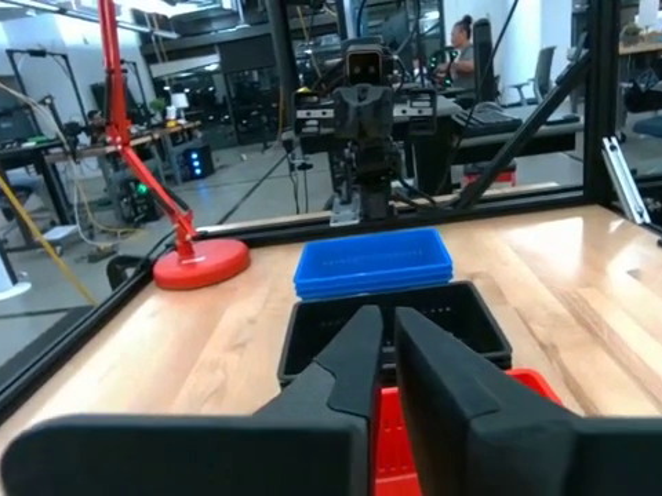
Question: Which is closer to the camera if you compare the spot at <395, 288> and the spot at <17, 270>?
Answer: The spot at <395, 288>

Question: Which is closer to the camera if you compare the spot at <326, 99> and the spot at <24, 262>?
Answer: The spot at <326, 99>

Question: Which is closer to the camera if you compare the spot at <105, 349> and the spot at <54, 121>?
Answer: The spot at <105, 349>

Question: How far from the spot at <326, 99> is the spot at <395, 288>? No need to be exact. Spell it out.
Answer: Two hundred ninety-five millimetres

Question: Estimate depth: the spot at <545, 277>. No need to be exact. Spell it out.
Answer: Five hundred seven millimetres

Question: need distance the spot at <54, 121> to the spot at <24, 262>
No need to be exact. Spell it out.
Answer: One thousand two hundred forty-four millimetres

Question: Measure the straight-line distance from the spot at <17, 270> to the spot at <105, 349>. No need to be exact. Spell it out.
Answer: Three thousand nine hundred fifty-seven millimetres

